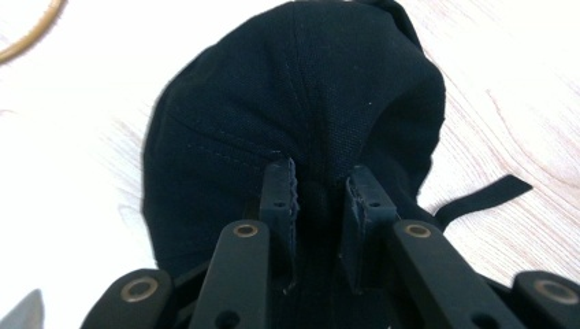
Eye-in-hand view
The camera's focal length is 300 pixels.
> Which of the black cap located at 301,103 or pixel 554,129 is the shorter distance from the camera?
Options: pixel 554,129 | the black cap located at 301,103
the black cap located at 301,103
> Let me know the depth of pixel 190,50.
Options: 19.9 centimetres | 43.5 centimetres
19.9 centimetres
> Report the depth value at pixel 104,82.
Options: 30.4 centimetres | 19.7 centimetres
19.7 centimetres
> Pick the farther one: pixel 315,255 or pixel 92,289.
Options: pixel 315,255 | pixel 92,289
pixel 92,289
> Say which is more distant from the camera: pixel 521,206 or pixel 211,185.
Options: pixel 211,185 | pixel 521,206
pixel 521,206
